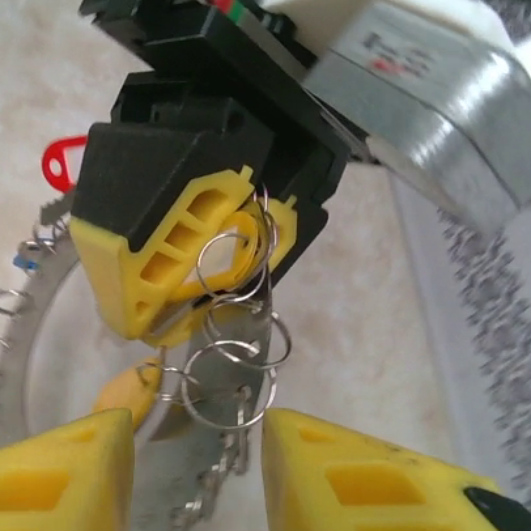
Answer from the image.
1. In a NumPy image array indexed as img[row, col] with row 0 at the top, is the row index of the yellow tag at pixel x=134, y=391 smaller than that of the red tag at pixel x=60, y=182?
no
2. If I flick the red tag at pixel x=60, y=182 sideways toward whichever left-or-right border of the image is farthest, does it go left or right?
right
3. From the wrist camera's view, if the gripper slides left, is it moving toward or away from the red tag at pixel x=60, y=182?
toward
